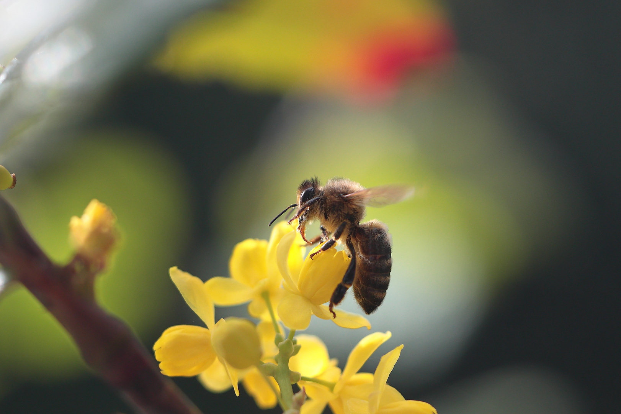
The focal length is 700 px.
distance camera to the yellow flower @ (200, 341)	0.057 m.
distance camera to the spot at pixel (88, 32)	0.053 m.
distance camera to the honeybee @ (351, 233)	0.074 m.
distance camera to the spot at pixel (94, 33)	0.053 m.
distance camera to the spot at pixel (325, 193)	0.075 m.
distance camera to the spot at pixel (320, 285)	0.062 m.
